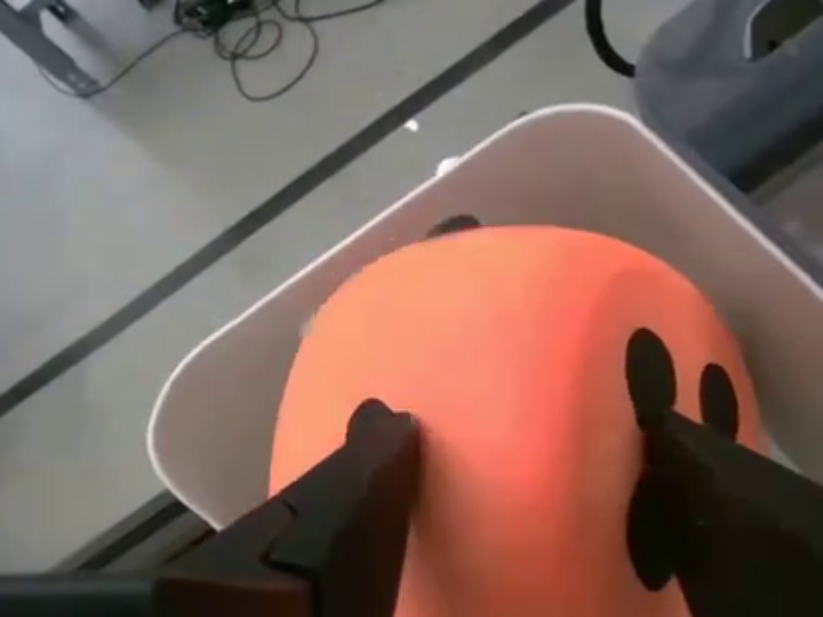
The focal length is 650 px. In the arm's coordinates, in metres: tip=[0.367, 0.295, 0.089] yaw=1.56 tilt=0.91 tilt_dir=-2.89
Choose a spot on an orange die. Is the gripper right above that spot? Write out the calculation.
Orange die: at (499, 413)
Where the gripper would land: (523, 431)
Offset right in the image ≈ 0.000 m
Offset up in the image ≈ -0.002 m
Image right, in the arm's axes = (cos(yaw), sin(yaw)) = (cos(1.56), sin(1.56)) = (0.011, 1.000)
Image up, in the arm's axes = (-sin(yaw), cos(yaw)) = (-1.000, 0.011)
Move = offset right × image right + offset up × image up = 0.000 × (0.011, 1.000) + (-0.002) × (-1.000, 0.011) = (0.002, 0.000) m
Goal = tip + move = (0.367, 0.295) + (0.002, 0.000) = (0.369, 0.295) m
Length of the move = √(0.002² + 0.000²) = 0.002 m
Lined up (within 0.02 m)? 0.002 < 0.02, so yes
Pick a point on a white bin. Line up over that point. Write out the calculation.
White bin: at (219, 385)
Where the gripper would land: (523, 431)
Offset right in the image ≈ -0.077 m
Offset up in the image ≈ 0.026 m
Image right, in the arm's axes = (cos(yaw), sin(yaw)) = (cos(1.56), sin(1.56)) = (0.011, 1.000)
Image up, in the arm's axes = (-sin(yaw), cos(yaw)) = (-1.000, 0.011)
Move = offset right × image right + offset up × image up = -0.077 × (0.011, 1.000) + 0.026 × (-1.000, 0.011) = (-0.027, -0.077) m
Goal = tip + move = (0.367, 0.295) + (-0.027, -0.077) = (0.340, 0.218) m
Length of the move = √((-0.027)² + (-0.077)²) = 0.082 m
Lined up to begin with (within 0.02 m)? 0.082 ≥ 0.02, so no
